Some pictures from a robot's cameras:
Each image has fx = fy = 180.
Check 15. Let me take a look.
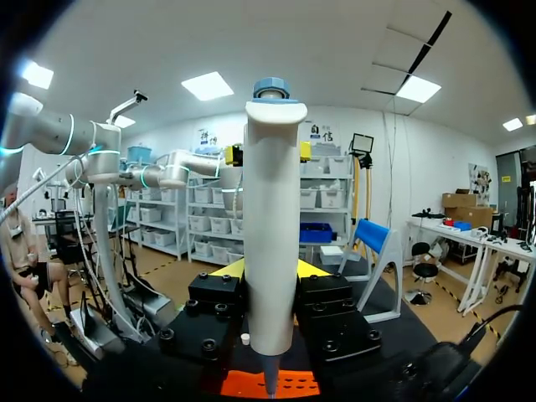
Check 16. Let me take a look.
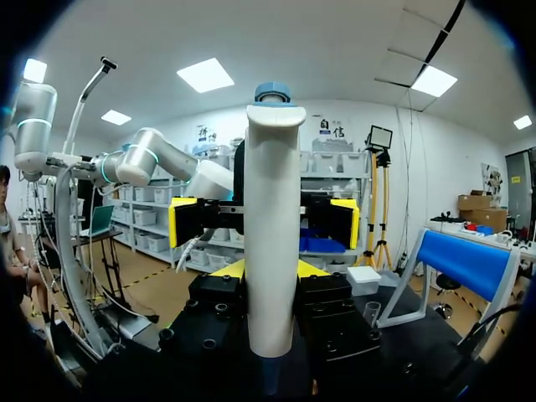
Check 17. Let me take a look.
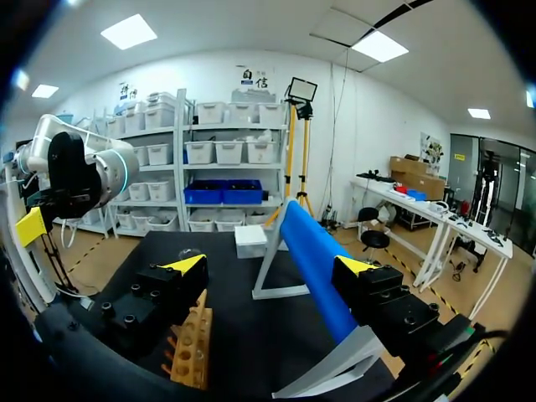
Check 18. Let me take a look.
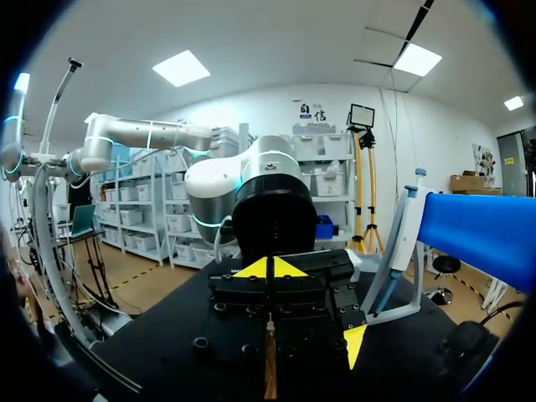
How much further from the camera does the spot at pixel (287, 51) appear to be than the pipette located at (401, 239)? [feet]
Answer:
Just about 4.4 feet.
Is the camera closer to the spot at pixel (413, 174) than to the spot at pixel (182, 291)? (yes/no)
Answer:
no
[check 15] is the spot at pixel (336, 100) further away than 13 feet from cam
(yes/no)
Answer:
no
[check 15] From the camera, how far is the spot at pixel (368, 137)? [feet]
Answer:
Looks like 5.8 feet.
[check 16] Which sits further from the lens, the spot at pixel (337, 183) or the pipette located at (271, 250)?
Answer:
The spot at pixel (337, 183), by depth.
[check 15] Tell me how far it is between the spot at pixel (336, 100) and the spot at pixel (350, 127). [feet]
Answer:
It comes to 1.6 feet.
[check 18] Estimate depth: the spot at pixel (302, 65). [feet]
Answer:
It's about 5.9 feet away.
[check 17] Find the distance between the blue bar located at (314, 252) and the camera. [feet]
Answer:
Looks like 0.7 feet.
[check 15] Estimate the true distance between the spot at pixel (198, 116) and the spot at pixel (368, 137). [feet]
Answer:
9.9 feet or so.
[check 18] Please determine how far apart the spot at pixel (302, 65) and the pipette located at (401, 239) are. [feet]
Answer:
About 7.8 feet, straight-line.
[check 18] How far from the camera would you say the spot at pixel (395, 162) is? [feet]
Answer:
Estimated at 6.7 feet.
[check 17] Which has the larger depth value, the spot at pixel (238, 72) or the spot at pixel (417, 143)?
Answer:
The spot at pixel (417, 143) lies farther out.
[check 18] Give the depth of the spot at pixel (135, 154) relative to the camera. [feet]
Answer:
I'd estimate 7.7 feet.
